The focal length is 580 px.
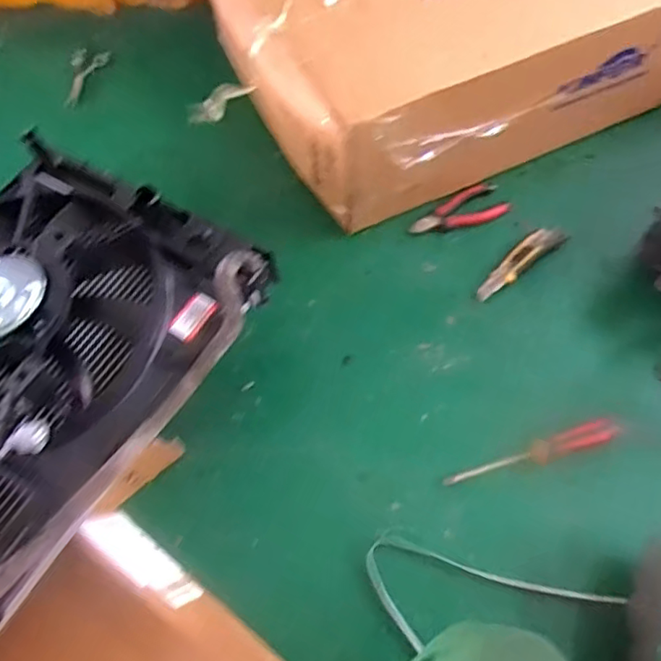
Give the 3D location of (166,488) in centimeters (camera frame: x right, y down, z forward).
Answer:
(-20.4, 19.7, 72.1)

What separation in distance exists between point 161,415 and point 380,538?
0.961ft

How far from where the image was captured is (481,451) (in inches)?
29.21

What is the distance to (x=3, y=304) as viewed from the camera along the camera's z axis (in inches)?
23.89

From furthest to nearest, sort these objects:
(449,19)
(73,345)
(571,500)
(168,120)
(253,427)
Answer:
(168,120) → (449,19) → (253,427) → (571,500) → (73,345)

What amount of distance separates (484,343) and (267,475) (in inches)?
13.54

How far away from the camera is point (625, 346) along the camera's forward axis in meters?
0.787

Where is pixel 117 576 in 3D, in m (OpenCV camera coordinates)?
(-0.216, 0.249, 0.587)

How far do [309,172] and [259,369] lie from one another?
304 millimetres

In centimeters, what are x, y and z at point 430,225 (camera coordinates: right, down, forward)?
(14.4, -15.1, 83.3)

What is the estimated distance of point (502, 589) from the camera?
2.154ft

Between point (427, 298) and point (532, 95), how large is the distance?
1.033ft

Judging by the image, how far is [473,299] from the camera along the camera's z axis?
81.8 cm

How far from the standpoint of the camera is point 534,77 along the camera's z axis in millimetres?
779

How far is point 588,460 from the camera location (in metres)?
0.707

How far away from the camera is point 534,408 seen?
76.4 cm

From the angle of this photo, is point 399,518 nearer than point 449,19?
Yes

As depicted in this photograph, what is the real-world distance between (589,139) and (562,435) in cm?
51.6

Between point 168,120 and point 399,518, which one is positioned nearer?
point 399,518

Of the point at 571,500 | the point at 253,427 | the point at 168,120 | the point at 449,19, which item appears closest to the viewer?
the point at 571,500

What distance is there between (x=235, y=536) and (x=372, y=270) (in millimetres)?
409

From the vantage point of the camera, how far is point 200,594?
0.642 metres
